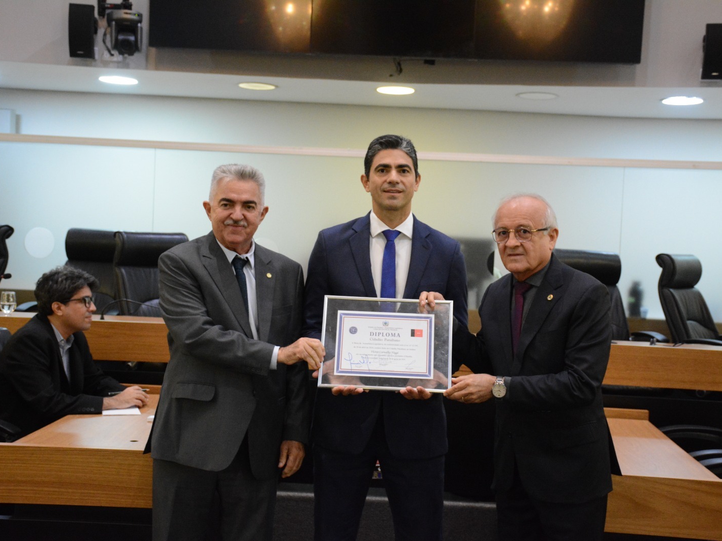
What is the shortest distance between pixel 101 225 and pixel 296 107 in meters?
2.20

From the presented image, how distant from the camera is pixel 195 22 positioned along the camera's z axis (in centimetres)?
536

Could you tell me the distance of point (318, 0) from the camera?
17.6 ft

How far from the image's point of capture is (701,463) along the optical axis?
260 cm

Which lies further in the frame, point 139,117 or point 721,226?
point 139,117

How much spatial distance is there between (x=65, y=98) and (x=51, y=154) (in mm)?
1503

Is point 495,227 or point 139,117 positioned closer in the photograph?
point 495,227

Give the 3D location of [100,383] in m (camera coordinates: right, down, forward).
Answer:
(-1.14, 0.50, 3.15)

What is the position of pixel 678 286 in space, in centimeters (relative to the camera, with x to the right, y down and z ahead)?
(224, 12, 498)

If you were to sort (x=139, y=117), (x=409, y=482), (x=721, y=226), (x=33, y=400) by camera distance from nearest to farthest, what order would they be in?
(x=409, y=482)
(x=33, y=400)
(x=721, y=226)
(x=139, y=117)

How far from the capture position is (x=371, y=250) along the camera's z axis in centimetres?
212

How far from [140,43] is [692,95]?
4.26 meters

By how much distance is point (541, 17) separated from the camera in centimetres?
528

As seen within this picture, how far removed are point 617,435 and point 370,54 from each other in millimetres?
3504

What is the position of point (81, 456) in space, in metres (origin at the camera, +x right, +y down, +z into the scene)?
(-0.92, 0.61, 2.37)

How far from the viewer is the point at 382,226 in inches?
83.0

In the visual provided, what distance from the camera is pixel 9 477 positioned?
2.37 meters

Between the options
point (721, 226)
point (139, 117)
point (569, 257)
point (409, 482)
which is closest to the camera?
point (409, 482)

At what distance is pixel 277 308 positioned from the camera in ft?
6.81

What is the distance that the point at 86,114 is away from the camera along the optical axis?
6976 millimetres

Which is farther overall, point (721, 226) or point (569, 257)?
point (721, 226)

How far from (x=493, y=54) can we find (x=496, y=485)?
3.97 metres

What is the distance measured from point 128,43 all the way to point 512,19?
9.32 ft
